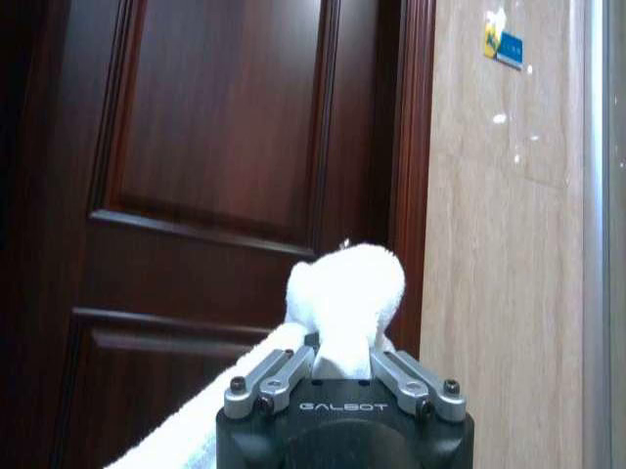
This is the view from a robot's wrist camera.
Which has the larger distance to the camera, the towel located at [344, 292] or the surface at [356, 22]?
The surface at [356, 22], I'd say.
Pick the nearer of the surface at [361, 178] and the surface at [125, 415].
The surface at [125, 415] is closer.
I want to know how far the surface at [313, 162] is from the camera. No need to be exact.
About 721 mm from the camera.
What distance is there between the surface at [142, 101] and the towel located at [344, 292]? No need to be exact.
It comes to 605 mm.
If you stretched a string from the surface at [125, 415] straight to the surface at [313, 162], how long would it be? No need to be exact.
My estimate is 529 mm.
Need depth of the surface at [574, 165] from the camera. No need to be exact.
I'd estimate 802 mm.
